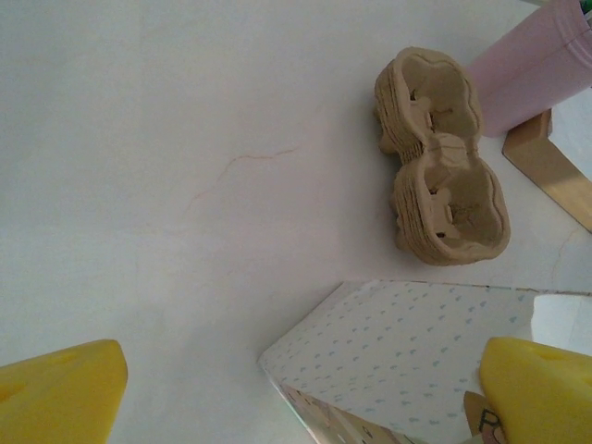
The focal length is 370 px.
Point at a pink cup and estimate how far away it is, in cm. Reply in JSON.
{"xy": [539, 65], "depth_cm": 37.5}
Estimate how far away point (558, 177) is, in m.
0.465
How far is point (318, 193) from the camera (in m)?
0.362
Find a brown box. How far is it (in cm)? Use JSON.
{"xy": [529, 148], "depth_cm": 45.5}
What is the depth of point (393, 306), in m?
0.227
